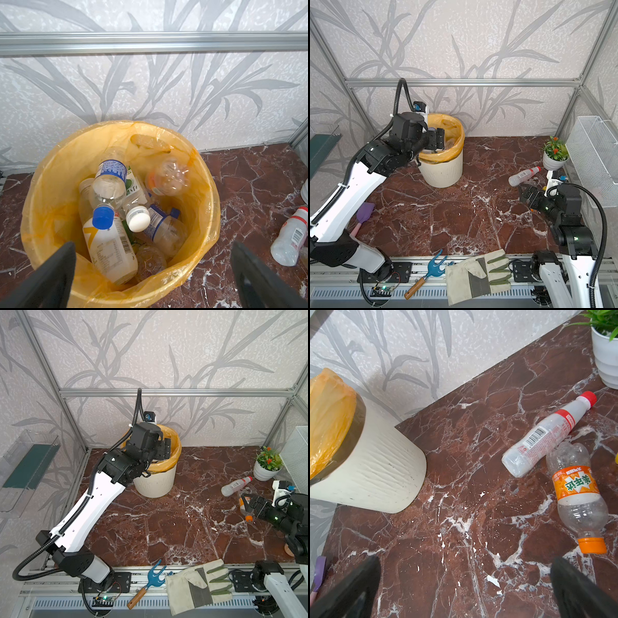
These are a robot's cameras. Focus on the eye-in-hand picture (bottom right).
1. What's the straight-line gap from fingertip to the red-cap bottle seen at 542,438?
Distance is 28 cm.
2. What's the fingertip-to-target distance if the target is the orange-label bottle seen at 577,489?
It measures 23 cm.
